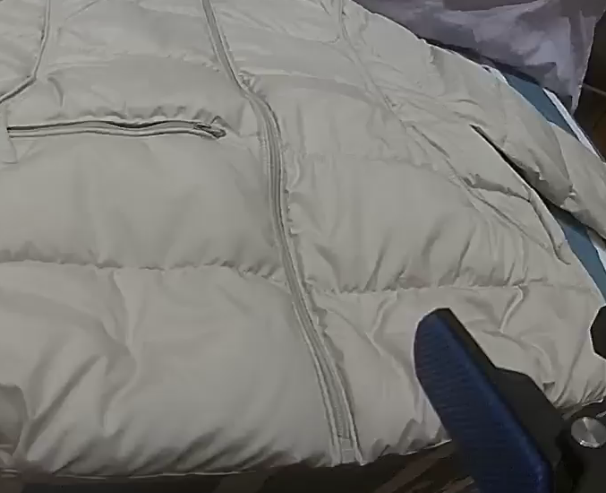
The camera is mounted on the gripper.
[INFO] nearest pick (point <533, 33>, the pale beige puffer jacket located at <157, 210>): the pale beige puffer jacket located at <157, 210>
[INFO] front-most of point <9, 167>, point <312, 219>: point <9, 167>
